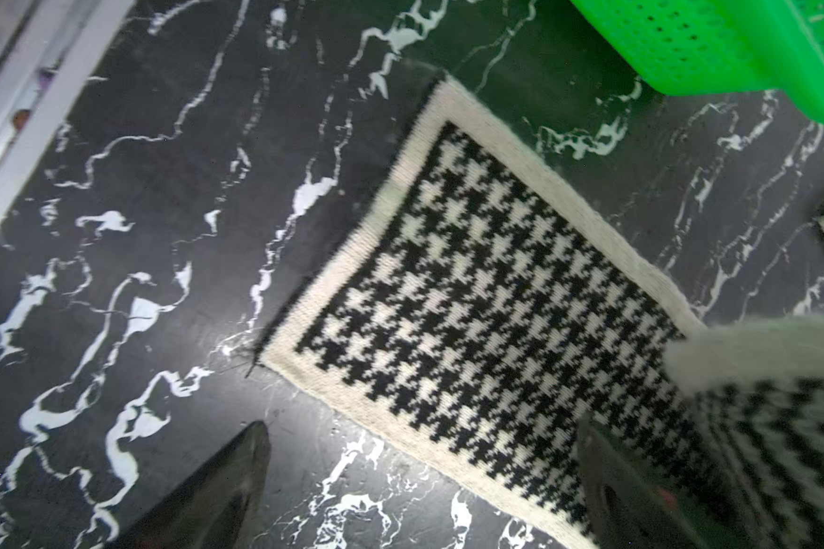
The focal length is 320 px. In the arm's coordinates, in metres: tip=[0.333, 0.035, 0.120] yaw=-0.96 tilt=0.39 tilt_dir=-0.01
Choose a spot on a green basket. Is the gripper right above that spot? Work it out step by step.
Green basket: pixel (717, 37)
Going straight down, the gripper lands at: (388, 319)
Offset right in the picture ≈ 0.139 m
Offset up in the picture ≈ 0.134 m
Picture right, in the arm's axes = (cos(yaw), sin(yaw)) = (cos(-0.96), sin(-0.96)) = (0.574, -0.819)
Picture up, in the arm's axes = (-sin(yaw), cos(yaw)) = (0.819, 0.574)
Move = offset right × picture right + offset up × picture up = 0.139 × (0.574, -0.819) + 0.134 × (0.819, 0.574) = (0.190, -0.037) m
Goal = tip + move = (0.333, 0.035) + (0.190, -0.037) = (0.523, -0.002) m
Distance to move = √(0.190² + (-0.037)²) = 0.194 m
Lined up (within 0.02 m)? 0.194 ≥ 0.02, so no
